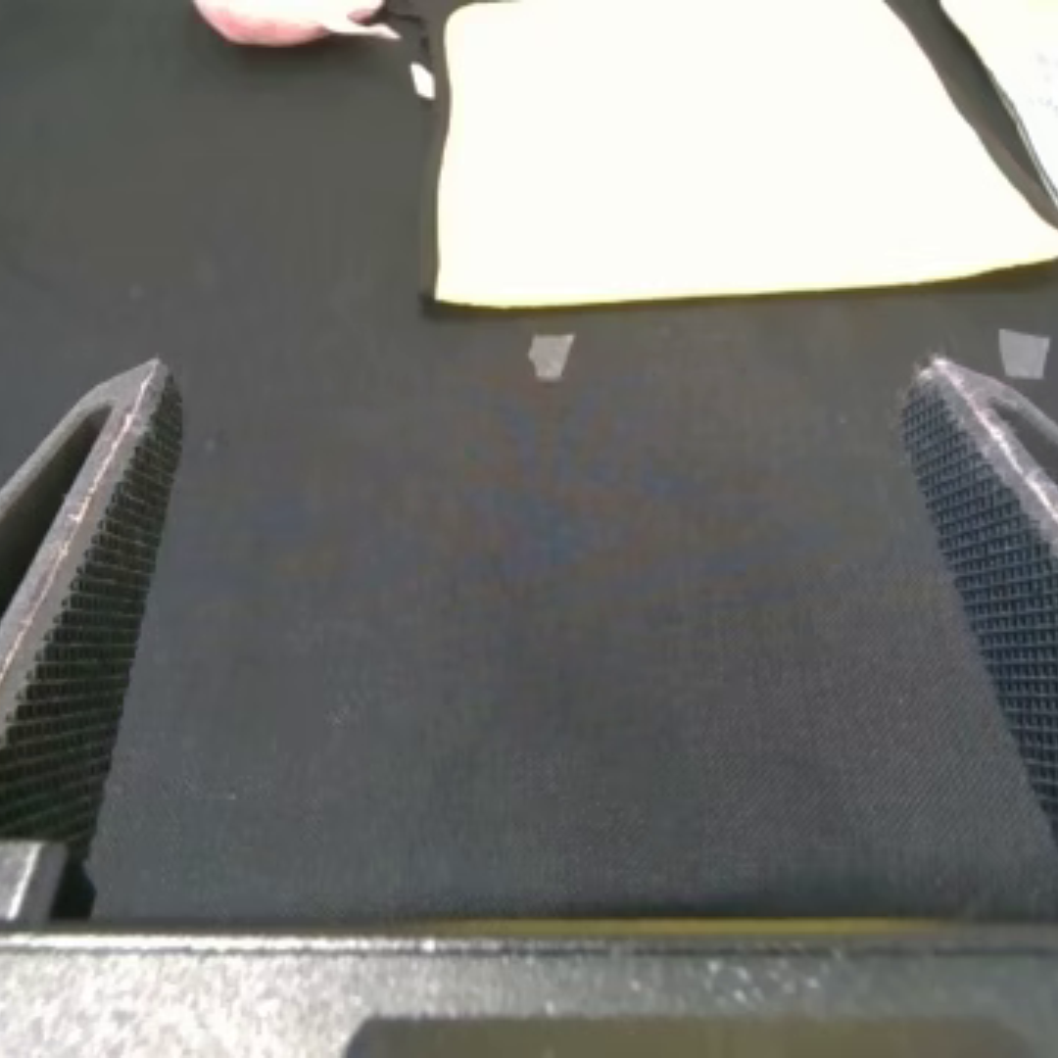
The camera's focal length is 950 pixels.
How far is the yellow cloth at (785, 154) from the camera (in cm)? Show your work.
Actual span ≈ 29.2 cm
Endpoints: (445, 154), (985, 154)
Apparent span = 985 − 445 = 540 px
Distance from the camera = focal length × actual span / apparent span = 950 × 29.2 / 540 = 51.4 cm
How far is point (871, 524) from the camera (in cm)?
37.4
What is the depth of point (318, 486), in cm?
39.4
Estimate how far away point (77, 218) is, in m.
0.528
